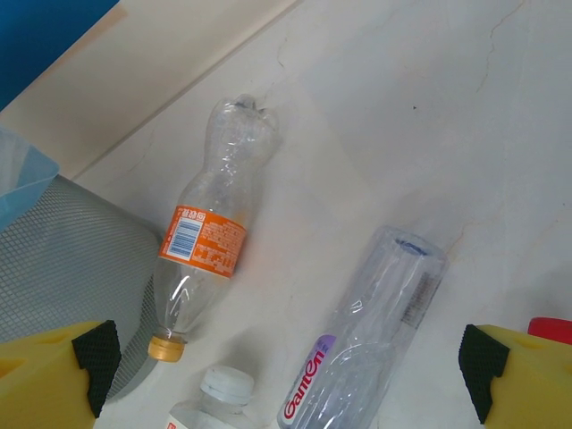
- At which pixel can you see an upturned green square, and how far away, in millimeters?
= No upturned green square in view.
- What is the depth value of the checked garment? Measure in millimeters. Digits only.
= No checked garment in view.
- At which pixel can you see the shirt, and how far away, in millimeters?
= No shirt in view.
